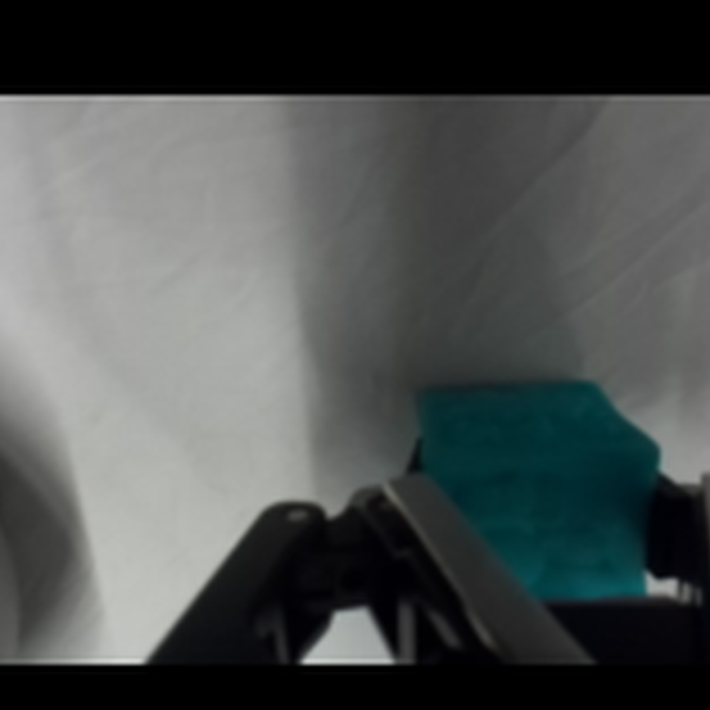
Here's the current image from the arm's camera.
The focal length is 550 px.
Query: For my depth test, please say which of the spot at pixel (508, 201) and the spot at pixel (160, 531) is the farther object.
Result: The spot at pixel (160, 531)
Query: Length of the straight line joining the spot at pixel (174, 544) and the spot at pixel (160, 531)?
Result: 0.7 cm
Query: depth from camera for the spot at pixel (599, 404)
Result: 14.2 cm
